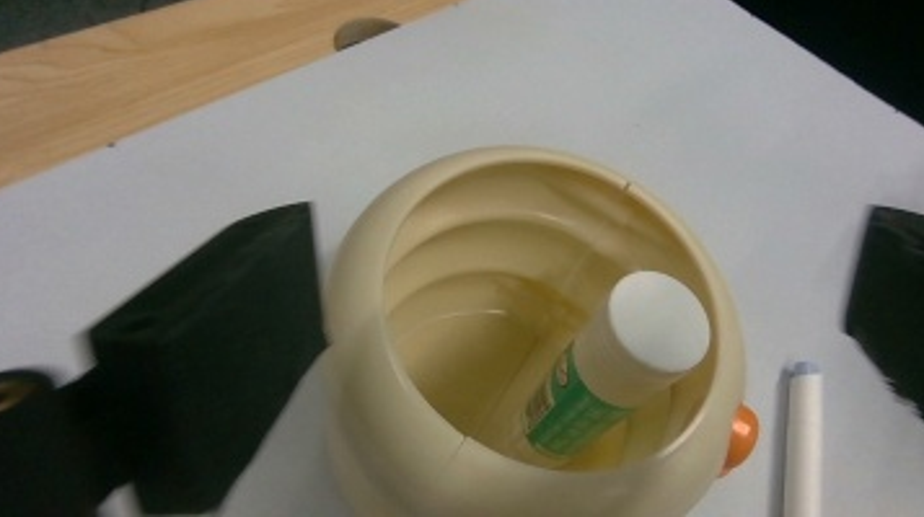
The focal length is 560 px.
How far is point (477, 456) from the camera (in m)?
0.101
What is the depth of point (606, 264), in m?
0.176
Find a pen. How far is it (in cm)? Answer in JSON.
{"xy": [806, 381], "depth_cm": 23.4}
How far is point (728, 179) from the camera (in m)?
0.315
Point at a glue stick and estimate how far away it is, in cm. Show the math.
Location: (643, 342)
Edges: (575, 338), (641, 404)
Size in the image = sqrt((641 - 575)^2 + (404 - 338)^2) = 93 px
Real size: about 2.2 cm
Distance = focal length * real size / size in the image = 560 * 2.2 / 93 = 13.2 cm
